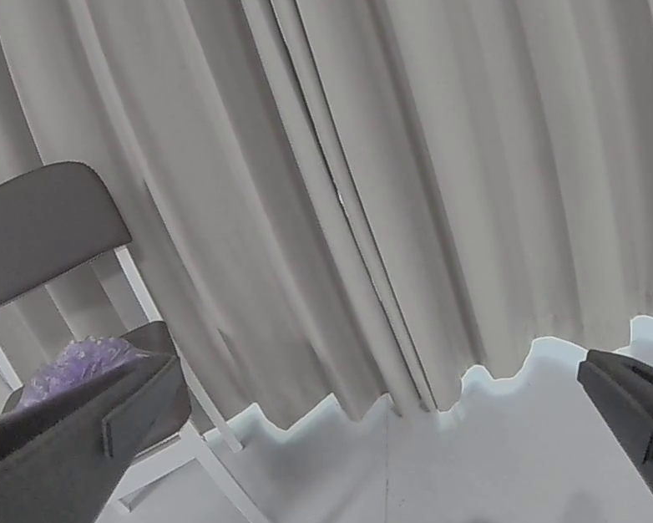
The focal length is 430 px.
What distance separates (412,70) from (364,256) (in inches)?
13.90

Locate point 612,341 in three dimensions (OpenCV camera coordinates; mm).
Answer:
(621, 207, 852)

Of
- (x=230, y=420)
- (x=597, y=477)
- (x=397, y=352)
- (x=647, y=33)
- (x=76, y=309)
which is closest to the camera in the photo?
(x=647, y=33)

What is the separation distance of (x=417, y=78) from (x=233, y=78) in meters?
0.335

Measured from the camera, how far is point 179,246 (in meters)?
0.886

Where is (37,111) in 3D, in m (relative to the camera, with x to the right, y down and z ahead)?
(-0.639, -0.287, 0.810)

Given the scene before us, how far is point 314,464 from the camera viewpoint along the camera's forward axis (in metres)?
1.003

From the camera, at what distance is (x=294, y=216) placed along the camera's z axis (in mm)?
867

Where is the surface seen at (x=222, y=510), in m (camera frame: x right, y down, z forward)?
(-0.243, 0.580, 0.965)

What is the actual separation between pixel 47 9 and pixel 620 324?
56.24 inches

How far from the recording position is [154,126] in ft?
2.602

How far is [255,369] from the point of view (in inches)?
40.51

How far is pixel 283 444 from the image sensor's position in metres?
1.094

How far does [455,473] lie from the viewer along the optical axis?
2.772 ft

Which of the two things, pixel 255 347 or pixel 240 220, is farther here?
pixel 255 347

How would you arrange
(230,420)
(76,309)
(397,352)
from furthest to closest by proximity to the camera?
(230,420) → (76,309) → (397,352)

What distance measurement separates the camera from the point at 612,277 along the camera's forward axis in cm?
77.1

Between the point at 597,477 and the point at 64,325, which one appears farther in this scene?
the point at 64,325

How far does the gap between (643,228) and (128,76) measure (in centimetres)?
107.2

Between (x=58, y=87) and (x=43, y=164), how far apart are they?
0.170 metres

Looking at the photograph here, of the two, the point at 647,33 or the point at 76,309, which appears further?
the point at 76,309

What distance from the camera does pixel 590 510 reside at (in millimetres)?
646

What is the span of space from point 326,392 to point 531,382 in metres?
0.510
